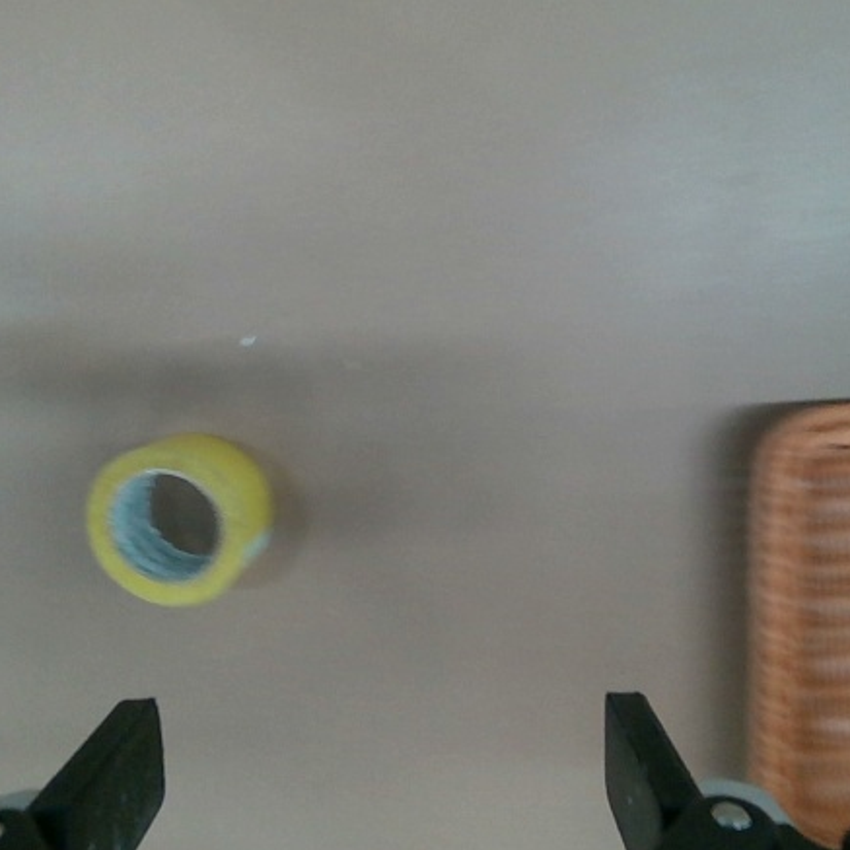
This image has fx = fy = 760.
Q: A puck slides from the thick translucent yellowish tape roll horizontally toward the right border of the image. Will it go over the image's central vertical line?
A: yes
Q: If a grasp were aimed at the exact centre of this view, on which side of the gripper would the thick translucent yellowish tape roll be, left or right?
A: left
